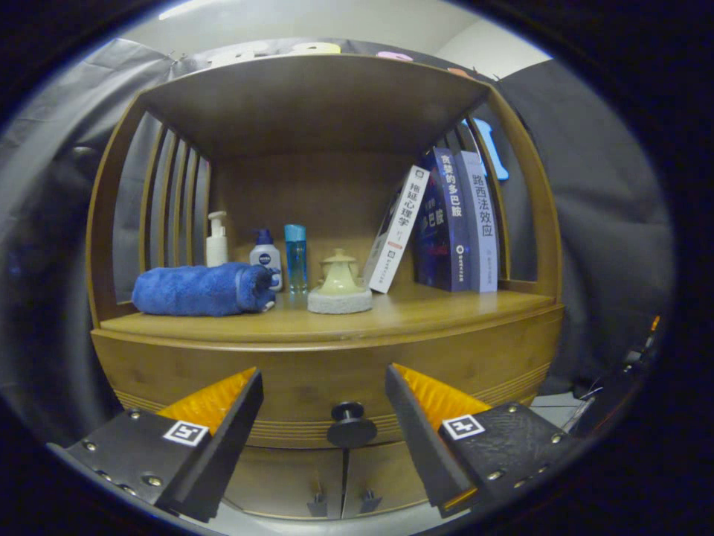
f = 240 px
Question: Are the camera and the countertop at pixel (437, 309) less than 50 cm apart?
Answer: Yes

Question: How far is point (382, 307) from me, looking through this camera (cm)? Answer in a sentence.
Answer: The depth is 27.5 cm.

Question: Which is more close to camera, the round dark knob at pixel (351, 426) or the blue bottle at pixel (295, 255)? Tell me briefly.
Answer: Going with the round dark knob.

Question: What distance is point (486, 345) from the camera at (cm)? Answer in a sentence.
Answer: The camera is 19.7 cm from point (486, 345).

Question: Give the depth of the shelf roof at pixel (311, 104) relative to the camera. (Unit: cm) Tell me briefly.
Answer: Maybe 32.1 cm.

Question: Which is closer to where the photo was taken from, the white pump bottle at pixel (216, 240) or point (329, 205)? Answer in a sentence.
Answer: It looks like the white pump bottle at pixel (216, 240) is nearer.

